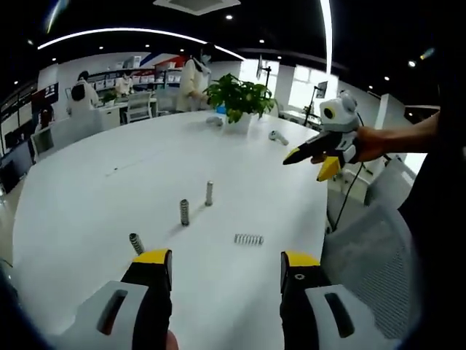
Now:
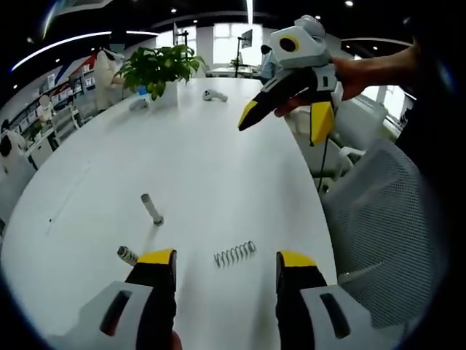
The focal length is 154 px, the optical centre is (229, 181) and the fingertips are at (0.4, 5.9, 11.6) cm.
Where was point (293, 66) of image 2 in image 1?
[330, 129]
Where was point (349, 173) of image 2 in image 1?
[351, 222]
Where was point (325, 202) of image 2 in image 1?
[327, 240]
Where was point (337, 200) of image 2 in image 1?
[336, 240]
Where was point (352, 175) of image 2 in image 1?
[352, 222]
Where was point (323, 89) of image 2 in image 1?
[339, 149]
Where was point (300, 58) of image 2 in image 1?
[334, 124]
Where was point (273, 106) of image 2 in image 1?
[310, 155]
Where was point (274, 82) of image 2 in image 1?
[316, 138]
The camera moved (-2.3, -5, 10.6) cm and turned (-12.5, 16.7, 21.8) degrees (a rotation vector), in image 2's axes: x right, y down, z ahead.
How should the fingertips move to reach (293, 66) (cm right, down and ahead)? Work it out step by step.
Same point in image 1: (330, 129)
Lens distortion: too large to triangulate
Estimated depth ≈ 16.3 cm
Right of the camera ≈ 9.4 cm
Down from the camera ≈ -16.7 cm
From the fingertips = (right, down, depth) - fingertips = (9.4, -16.7, 16.3) - (0.4, 5.9, 11.6) = (9.0, -22.6, 4.7) cm
Would closing now pinch that exact spot? no
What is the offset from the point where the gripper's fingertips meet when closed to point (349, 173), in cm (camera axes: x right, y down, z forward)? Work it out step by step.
Same point in image 1: (351, 222)
Lens distortion: too large to triangulate
Estimated depth ≈ 20.6 cm
Right of the camera ≈ 20.9 cm
Down from the camera ≈ -1.3 cm
From the fingertips = (right, down, depth) - fingertips = (20.9, -1.3, 20.6) - (0.4, 5.9, 11.6) = (20.5, -7.2, 9.0) cm
Would closing now pinch that exact spot? no
